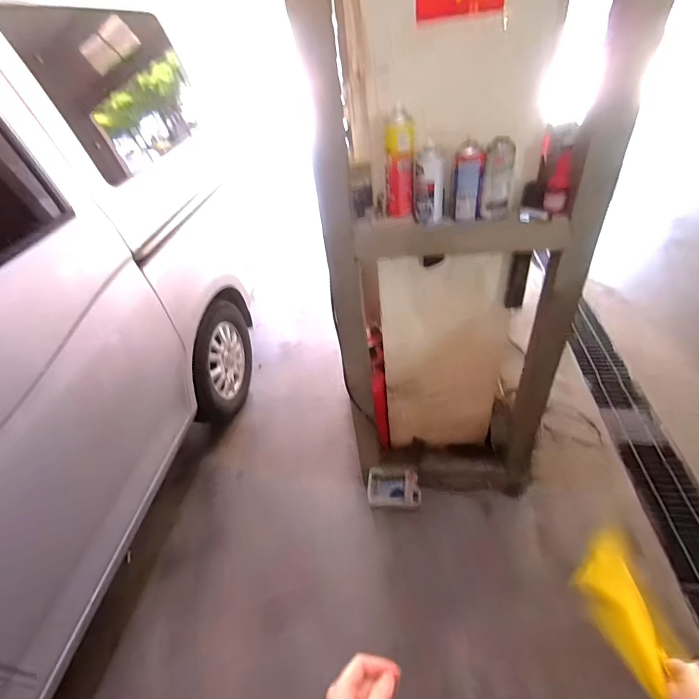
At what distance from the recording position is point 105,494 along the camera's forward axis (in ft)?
3.711

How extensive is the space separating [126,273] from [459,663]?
1652 millimetres

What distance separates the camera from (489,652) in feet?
3.955

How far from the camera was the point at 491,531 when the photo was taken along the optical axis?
141.2cm

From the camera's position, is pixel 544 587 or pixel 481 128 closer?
pixel 481 128

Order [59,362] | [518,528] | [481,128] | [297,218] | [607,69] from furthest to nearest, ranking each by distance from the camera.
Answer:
1. [297,218]
2. [518,528]
3. [59,362]
4. [481,128]
5. [607,69]

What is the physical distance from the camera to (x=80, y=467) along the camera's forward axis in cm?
106.4

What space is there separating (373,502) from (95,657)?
1.044 meters

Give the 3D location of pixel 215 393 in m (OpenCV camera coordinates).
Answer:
(-0.627, 0.208, 1.796)

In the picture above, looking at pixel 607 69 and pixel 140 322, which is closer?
pixel 607 69

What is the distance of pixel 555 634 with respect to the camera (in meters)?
1.181

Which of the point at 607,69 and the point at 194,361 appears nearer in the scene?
the point at 607,69

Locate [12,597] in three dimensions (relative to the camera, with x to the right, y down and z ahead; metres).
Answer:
(-0.760, 0.559, 0.867)

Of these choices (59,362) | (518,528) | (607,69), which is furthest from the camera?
(518,528)

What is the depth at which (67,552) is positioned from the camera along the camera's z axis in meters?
0.999

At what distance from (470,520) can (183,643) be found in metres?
1.066

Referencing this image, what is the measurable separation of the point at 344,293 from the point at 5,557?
1.015 m

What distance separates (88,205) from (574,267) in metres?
1.364

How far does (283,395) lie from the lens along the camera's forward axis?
2.092 meters

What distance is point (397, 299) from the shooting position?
124.4cm

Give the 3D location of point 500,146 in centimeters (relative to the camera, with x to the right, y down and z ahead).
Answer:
(33.2, -44.5, 84.3)

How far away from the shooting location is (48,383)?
994mm

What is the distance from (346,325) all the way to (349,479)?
30.23 inches
